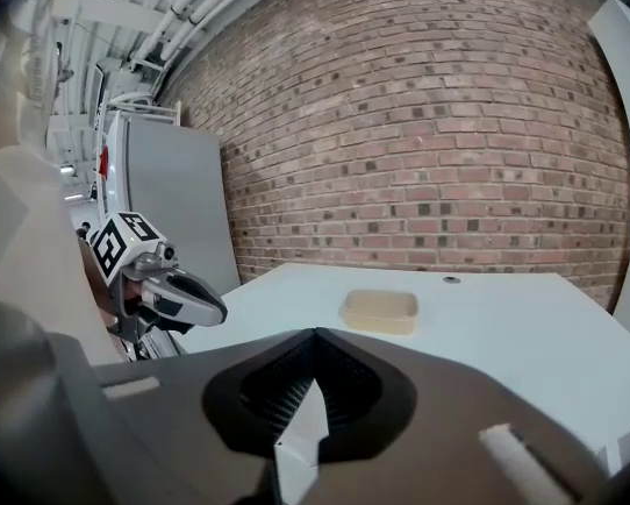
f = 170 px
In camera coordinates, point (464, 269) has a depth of 53 cm.
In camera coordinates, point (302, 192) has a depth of 75 cm.
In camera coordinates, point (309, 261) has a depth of 83 cm.
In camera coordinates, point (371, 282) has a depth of 58 cm.
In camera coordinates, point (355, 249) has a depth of 71 cm.
